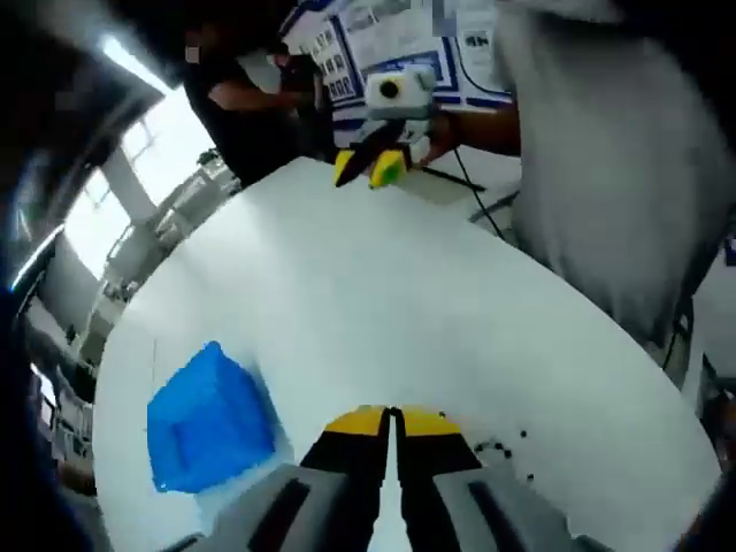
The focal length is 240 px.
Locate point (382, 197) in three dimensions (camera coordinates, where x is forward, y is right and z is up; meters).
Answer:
(0.379, -0.005, 0.169)

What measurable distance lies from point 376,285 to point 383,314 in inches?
1.56

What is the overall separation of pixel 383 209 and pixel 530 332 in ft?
0.89

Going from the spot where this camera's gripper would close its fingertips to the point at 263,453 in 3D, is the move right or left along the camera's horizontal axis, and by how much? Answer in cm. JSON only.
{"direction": "left", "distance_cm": 10.2}

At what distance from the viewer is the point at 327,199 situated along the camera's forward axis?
1.398 feet

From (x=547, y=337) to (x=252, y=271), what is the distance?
40.5cm

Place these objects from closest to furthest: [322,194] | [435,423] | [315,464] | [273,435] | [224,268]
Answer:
1. [315,464]
2. [435,423]
3. [273,435]
4. [224,268]
5. [322,194]

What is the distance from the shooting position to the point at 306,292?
284 millimetres

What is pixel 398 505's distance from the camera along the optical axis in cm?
13.0

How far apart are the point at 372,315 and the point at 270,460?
0.580ft

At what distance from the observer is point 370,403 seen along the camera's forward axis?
0.19m

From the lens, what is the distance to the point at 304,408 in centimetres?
19.6

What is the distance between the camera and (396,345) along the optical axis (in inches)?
8.49

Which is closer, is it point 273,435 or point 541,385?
point 541,385

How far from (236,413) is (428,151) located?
0.32m

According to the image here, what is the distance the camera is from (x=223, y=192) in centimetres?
140.2

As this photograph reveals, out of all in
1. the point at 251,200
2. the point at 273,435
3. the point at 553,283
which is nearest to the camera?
the point at 273,435

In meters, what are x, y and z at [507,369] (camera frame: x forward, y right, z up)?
(0.176, 0.101, -0.059)

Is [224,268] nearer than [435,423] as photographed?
No

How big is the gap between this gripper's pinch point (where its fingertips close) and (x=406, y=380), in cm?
7.4

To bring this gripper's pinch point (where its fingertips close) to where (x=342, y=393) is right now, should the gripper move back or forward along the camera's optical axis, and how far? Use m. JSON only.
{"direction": "forward", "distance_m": 0.074}

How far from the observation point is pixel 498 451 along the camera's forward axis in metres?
0.14

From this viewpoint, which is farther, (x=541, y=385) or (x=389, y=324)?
(x=389, y=324)

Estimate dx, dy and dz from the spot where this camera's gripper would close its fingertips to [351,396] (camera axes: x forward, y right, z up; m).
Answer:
(0.072, -0.027, -0.034)

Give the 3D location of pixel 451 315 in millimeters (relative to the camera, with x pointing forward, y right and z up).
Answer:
(221, 62, -16)

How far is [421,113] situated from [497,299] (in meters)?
0.23

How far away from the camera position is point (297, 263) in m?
0.33
